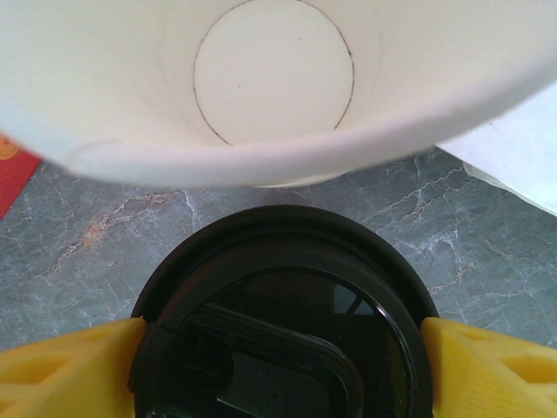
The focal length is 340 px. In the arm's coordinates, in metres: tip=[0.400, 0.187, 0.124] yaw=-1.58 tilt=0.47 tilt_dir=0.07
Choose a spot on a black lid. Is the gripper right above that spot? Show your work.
Black lid: at (278, 305)
Spot straight below the gripper: (283, 334)
Gap right in the picture ≈ -0.001 m
Gap up in the picture ≈ 0.010 m
Picture right, in the arm's axes = (cos(yaw), sin(yaw)) = (cos(-1.58), sin(-1.58)) = (-0.009, -1.000)
Picture up, in the arm's axes = (-sin(yaw), cos(yaw)) = (1.000, -0.009)
Move = gap right × picture right + gap up × picture up = -0.001 × (-0.009, -1.000) + 0.010 × (1.000, -0.009) = (0.010, 0.001) m
New position = tip + move = (0.400, 0.187) + (0.010, 0.001) = (0.410, 0.188) m
Distance to move = √(0.010² + 0.001²) = 0.010 m
Lined up (within 0.02 m)? 0.010 < 0.02, so yes
